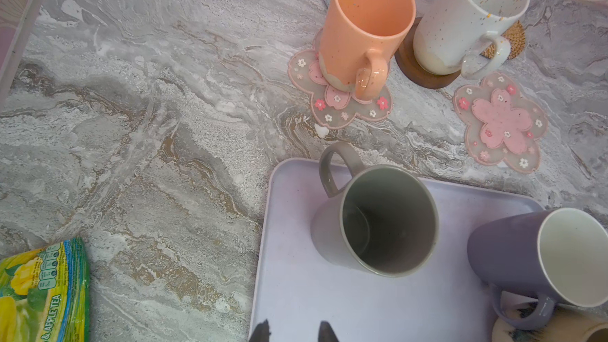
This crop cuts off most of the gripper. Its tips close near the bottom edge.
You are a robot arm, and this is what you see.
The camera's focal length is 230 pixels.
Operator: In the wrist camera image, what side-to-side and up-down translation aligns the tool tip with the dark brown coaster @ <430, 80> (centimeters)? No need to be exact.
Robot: Right by 20 centimetres, up by 8 centimetres.
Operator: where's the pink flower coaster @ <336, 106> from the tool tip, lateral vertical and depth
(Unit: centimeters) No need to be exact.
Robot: Right by 6 centimetres, up by 5 centimetres, forward by 28 centimetres.
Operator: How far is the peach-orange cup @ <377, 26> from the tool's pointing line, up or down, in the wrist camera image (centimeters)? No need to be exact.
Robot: Up by 14 centimetres.
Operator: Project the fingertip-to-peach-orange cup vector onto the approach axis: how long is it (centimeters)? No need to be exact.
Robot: 30 centimetres.
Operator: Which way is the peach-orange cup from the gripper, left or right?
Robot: Right.
